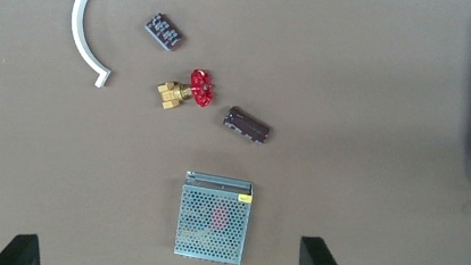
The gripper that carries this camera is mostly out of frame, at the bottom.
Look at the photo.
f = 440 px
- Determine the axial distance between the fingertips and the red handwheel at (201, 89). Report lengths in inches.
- 17.0 inches
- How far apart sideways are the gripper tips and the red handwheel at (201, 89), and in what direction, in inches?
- right 0.6 inches
